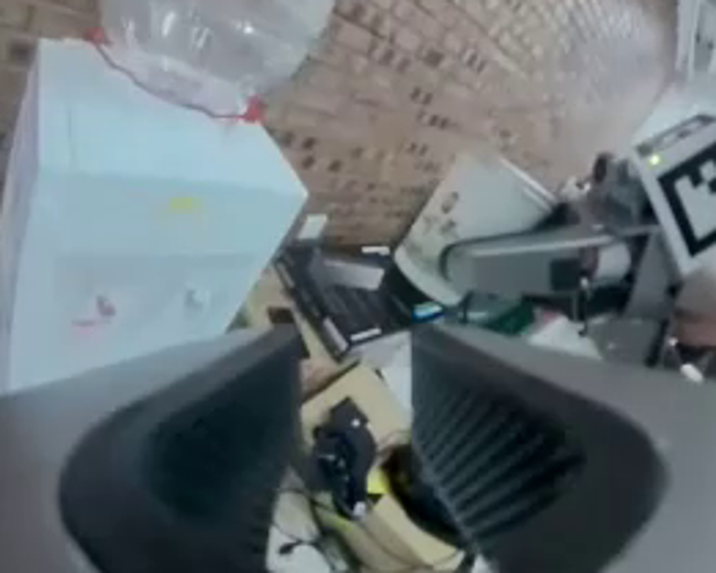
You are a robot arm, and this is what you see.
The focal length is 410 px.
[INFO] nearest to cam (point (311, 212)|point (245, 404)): point (245, 404)
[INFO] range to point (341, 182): 124.3 cm
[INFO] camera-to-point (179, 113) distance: 39.5 cm
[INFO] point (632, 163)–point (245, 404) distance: 24.2 cm
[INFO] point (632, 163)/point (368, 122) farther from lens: point (368, 122)
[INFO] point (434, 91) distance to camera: 116.3 cm
